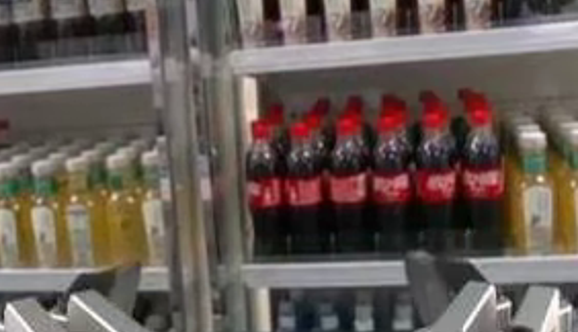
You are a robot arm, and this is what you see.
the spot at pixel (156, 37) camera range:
100 cm
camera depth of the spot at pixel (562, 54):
134 cm
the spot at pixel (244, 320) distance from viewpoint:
116 cm
